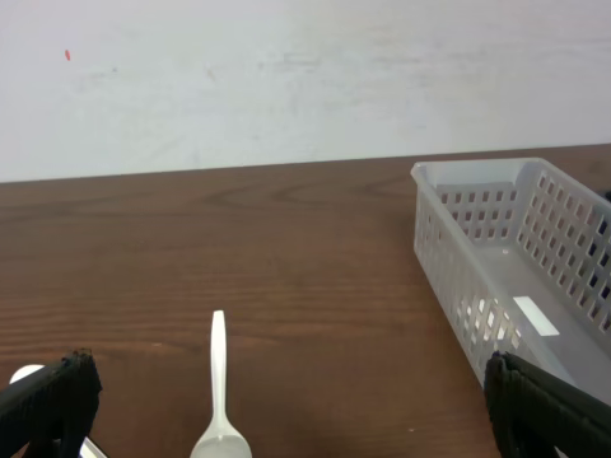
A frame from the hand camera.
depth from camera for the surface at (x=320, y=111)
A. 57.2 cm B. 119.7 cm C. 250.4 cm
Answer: A. 57.2 cm
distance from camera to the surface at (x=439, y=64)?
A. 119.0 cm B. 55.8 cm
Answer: B. 55.8 cm
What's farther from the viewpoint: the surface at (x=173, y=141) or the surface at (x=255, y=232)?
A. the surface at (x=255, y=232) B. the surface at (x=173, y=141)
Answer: B. the surface at (x=173, y=141)
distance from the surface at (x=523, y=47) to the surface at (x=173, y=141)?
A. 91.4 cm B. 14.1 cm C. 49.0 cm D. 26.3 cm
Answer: C. 49.0 cm
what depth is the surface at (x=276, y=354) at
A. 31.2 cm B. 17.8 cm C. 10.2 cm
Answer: A. 31.2 cm
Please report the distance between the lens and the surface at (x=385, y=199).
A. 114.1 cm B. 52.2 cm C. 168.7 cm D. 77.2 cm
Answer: B. 52.2 cm
